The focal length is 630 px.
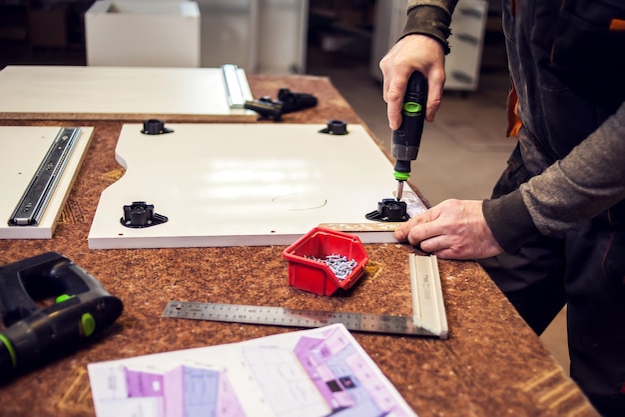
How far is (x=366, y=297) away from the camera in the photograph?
913 millimetres

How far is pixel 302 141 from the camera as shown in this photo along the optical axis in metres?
1.51

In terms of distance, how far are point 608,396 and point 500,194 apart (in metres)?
0.49

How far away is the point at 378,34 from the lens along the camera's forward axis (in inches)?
208

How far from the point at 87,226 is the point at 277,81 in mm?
1188

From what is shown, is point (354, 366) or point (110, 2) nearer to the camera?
point (354, 366)

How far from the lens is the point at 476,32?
480 cm

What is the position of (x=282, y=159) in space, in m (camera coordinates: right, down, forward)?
(-0.07, -0.11, 1.38)

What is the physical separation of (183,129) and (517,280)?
2.82ft

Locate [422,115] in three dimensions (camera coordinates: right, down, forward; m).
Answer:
(0.19, -0.16, 1.10)

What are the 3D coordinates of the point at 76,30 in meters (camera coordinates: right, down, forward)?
(-0.83, -0.63, 2.23)

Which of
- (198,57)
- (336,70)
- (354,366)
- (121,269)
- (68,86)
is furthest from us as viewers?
(336,70)

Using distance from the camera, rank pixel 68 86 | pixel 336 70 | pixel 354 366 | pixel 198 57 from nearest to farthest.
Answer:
pixel 354 366
pixel 68 86
pixel 198 57
pixel 336 70

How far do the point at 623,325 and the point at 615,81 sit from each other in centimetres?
44

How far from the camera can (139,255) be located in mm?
993

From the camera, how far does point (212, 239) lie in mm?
1026

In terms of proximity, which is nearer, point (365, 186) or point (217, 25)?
point (365, 186)

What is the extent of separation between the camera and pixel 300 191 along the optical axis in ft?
3.98

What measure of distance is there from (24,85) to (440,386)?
157 centimetres

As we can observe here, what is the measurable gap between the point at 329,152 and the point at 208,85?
656mm

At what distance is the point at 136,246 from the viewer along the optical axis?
3.32 feet

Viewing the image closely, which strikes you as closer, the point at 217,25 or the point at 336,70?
the point at 217,25

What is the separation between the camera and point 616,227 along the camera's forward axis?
113 centimetres
